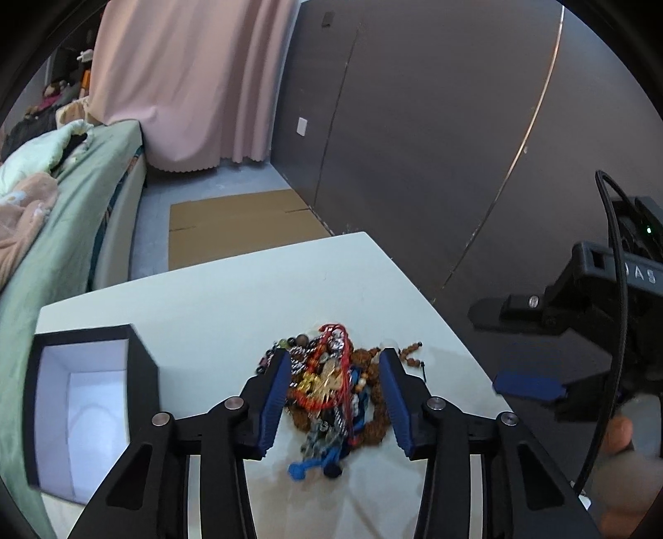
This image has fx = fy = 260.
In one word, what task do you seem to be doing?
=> Sorting
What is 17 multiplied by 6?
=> 17 multiplied by 6 is 102.
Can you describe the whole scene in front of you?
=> I'm looking at a white table with a tangled pile of beaded jewelry and an open box that is black outside and white inside. Behind it are a bed with a green cover, a pink curtain, a flat piece of cardboard on the floor and a dark wall. Another black gripper-like device is held by a hand on the right.
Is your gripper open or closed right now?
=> It's open.
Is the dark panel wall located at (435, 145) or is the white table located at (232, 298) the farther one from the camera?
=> dark panel wall
